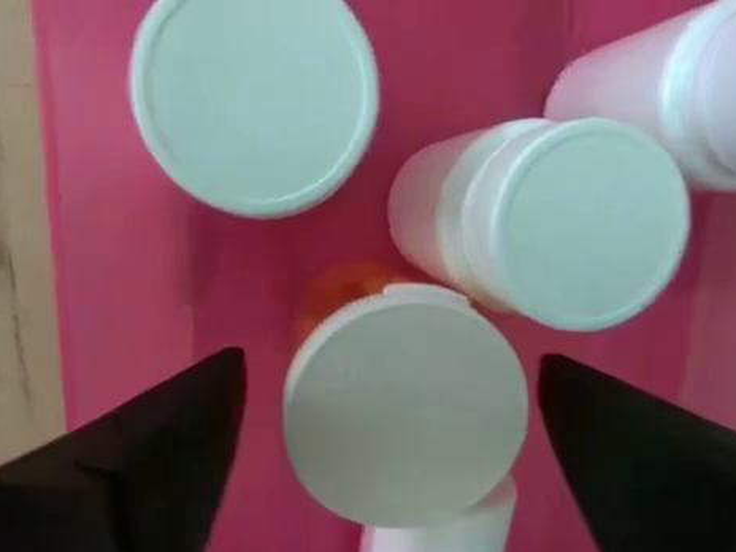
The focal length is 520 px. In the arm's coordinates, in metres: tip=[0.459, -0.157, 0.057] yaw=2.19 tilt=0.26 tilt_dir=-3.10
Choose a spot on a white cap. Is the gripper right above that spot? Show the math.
White cap: at (257, 84)
Where the gripper would land: (401, 379)
Gap right in the picture ~ -0.027 m
Gap up in the picture ~ 0.053 m
Picture right, in the arm's axes = (cos(yaw), sin(yaw)) = (cos(2.19), sin(2.19)) = (-0.580, 0.814)
Picture up, in the arm's axes = (-sin(yaw), cos(yaw)) = (-0.814, -0.580)
Move = gap right * picture right + gap up * picture up = -0.027 * (-0.580, 0.814) + 0.053 * (-0.814, -0.580) = (-0.027, -0.053) m
Target = tip + move = (0.459, -0.157) + (-0.027, -0.053) = (0.432, -0.210) m
Length of the move = sqrt((-0.027)**2 + (-0.053)**2) = 0.059 m
Lined up (within 0.02 m)? 0.059 >= 0.02, so no
